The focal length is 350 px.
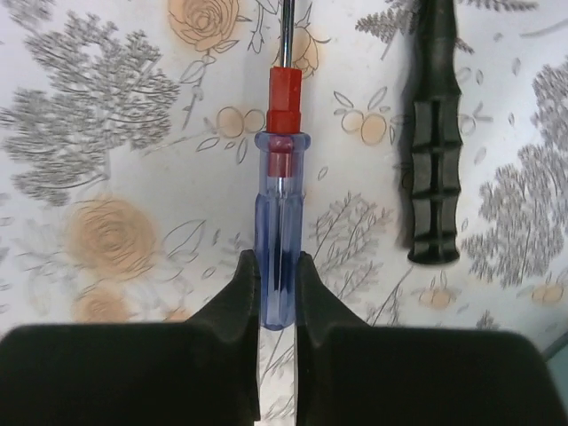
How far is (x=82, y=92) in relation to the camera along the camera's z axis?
14.0 cm

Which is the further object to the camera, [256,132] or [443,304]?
[443,304]

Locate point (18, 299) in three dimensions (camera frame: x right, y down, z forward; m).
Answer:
(-0.130, 0.040, 0.168)

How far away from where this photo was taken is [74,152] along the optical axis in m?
0.147

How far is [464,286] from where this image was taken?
17.6 cm

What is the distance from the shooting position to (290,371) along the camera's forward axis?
0.188 metres

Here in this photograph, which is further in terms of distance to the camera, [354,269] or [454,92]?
[354,269]

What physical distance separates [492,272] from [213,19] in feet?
0.568

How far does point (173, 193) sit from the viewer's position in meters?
0.154

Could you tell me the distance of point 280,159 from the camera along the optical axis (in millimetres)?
131

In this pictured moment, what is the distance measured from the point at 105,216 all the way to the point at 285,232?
84 millimetres

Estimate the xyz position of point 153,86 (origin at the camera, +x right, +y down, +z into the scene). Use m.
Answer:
(-0.053, -0.053, 0.140)

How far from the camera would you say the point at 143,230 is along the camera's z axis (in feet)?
0.523

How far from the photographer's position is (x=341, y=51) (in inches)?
5.47

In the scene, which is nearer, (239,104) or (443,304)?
(239,104)

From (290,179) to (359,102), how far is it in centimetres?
4.6

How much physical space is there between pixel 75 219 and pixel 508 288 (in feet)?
0.700

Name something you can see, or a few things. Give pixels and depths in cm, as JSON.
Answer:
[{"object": "screwdriver", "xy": [277, 204], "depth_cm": 13.5}]
